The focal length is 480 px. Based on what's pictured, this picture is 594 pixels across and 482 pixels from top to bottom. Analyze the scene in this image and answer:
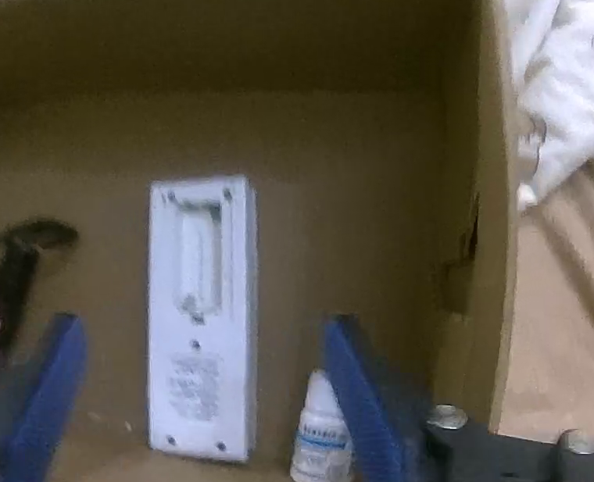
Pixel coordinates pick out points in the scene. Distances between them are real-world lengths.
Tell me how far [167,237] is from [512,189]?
0.145 m

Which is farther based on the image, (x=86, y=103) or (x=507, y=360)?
(x=86, y=103)

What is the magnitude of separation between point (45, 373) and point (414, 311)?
0.151 m

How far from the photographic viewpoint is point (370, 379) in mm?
93

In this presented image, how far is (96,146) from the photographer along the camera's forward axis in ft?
0.770

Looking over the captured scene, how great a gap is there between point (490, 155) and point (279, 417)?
0.458 ft

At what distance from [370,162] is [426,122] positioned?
32 mm

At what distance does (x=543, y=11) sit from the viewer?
0.747ft

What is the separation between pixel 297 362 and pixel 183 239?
72 mm

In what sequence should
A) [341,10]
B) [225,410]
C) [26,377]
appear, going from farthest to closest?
[225,410], [341,10], [26,377]

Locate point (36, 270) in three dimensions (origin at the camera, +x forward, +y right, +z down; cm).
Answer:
(23.2, -13.9, 1.8)

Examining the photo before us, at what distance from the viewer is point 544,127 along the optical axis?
0.723 feet

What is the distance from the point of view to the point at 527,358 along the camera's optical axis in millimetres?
200

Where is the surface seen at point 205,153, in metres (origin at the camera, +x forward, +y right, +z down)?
(0.224, -0.043, -0.042)

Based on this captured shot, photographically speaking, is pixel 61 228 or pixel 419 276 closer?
pixel 419 276

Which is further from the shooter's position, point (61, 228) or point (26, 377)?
point (61, 228)

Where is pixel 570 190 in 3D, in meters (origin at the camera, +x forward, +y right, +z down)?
(0.222, 0.145, -0.023)

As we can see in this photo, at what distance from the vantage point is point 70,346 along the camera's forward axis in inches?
3.86

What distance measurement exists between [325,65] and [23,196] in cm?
18.1

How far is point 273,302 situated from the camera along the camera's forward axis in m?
0.209

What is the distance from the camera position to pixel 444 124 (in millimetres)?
205

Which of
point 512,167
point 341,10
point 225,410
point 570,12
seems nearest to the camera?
point 512,167

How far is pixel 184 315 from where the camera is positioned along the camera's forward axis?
0.197 meters
